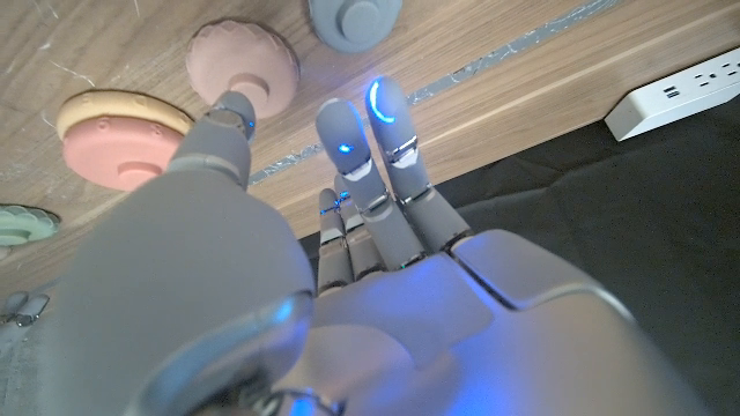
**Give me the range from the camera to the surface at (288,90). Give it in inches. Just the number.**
7.9

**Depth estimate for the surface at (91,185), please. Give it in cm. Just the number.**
26.4

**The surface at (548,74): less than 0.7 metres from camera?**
yes

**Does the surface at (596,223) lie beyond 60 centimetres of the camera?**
no

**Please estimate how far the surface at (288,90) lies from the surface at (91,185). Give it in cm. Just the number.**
23.6

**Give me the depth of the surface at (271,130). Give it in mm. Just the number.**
260

